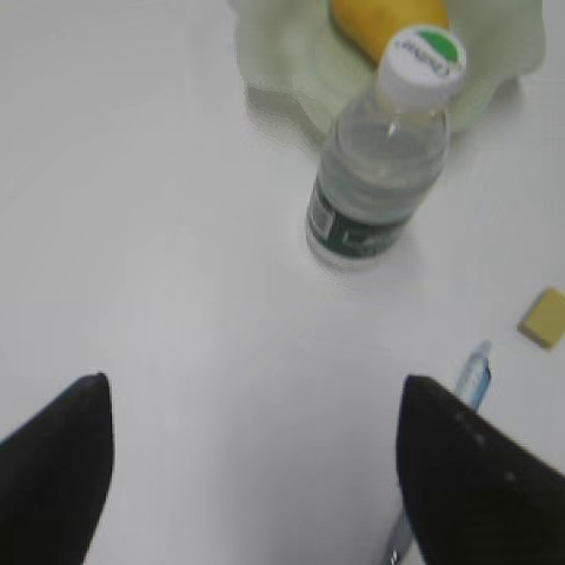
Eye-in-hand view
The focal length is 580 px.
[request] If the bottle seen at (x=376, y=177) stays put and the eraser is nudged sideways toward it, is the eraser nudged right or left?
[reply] Left
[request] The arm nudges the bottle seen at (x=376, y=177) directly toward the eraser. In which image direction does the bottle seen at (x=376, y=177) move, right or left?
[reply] Right
